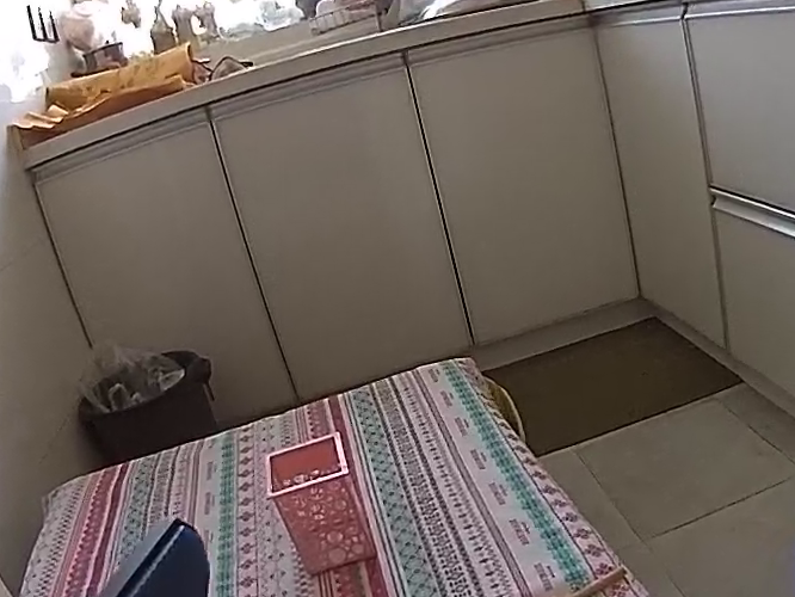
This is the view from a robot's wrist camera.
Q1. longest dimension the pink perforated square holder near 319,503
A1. About 12.5 centimeters

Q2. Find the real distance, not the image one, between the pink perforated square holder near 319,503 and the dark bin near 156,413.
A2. About 72.9 centimeters

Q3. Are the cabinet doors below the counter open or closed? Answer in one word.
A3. Closed

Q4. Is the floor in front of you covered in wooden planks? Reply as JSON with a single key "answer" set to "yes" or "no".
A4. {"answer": "no"}

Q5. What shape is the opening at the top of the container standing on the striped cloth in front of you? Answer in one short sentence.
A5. The opening is square.

